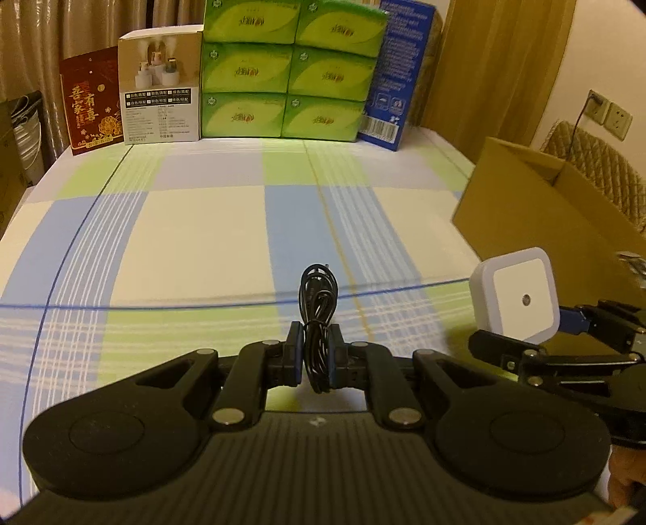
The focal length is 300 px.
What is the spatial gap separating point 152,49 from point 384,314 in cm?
44.7

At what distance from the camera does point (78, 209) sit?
0.28 metres

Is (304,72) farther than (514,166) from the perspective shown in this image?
Yes

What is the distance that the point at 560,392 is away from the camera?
0.09 metres

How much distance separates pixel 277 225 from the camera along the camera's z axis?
0.31 m

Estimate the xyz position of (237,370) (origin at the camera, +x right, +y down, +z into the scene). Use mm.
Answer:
(-23, 33, 81)

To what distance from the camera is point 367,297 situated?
26.1cm

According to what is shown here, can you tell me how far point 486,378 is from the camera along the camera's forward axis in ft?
0.23

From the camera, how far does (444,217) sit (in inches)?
14.89

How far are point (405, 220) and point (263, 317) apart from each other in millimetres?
218

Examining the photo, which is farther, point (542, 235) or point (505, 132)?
point (505, 132)

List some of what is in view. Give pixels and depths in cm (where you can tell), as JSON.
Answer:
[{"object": "checked tablecloth", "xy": [202, 226], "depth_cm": 29.0}, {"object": "night light", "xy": [519, 297], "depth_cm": 15.8}, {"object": "coiled black cable", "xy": [317, 299]}, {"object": "open brown cardboard box", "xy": [557, 210], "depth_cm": 21.0}]

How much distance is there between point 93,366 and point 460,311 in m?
0.32

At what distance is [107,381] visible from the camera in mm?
162

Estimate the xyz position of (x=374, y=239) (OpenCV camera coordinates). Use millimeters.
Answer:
(61, -19, 320)

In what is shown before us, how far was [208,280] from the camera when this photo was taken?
0.804 feet

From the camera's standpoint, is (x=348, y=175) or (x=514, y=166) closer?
(x=514, y=166)

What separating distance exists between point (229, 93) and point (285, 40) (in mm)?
115
